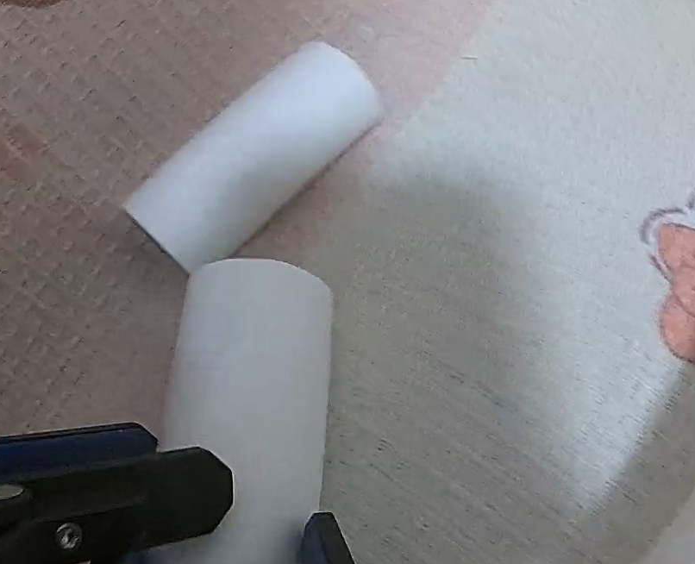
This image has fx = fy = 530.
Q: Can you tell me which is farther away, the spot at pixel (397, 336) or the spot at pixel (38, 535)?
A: The spot at pixel (397, 336).
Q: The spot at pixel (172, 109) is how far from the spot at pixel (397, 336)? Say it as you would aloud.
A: Sixteen centimetres.
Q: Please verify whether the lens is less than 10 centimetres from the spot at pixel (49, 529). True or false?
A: True.
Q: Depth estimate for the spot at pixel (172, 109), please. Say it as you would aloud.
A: Twenty-four centimetres.
